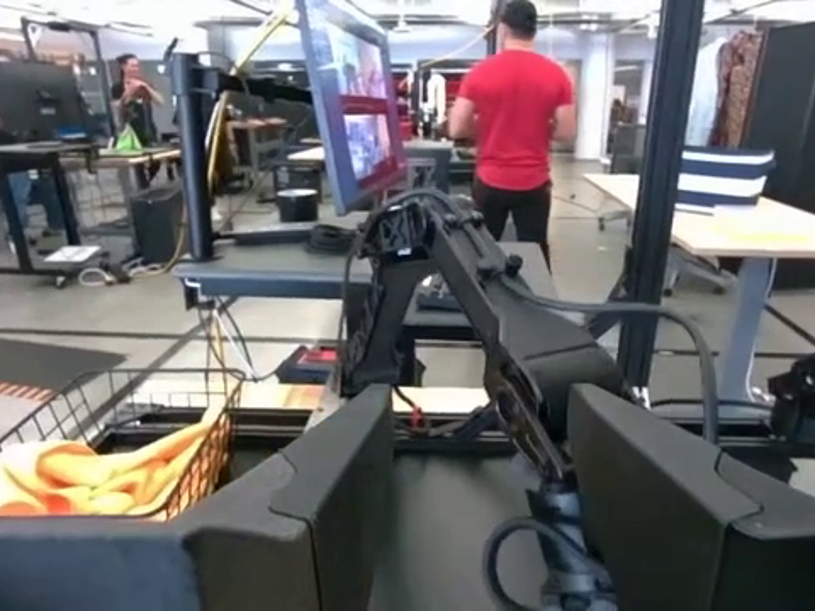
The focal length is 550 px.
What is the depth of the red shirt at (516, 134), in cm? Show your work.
Real size ≈ 61.6 cm
Edge pixels: (516, 51), (516, 189)
Size in pixels = 189 − 51 = 138 px
Depth = focal length × real size ÷ size in pixels = 550 × 61.6 ÷ 138 = 245.5 cm
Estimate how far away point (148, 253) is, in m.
4.325
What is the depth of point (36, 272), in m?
3.942
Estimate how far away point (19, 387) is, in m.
2.603
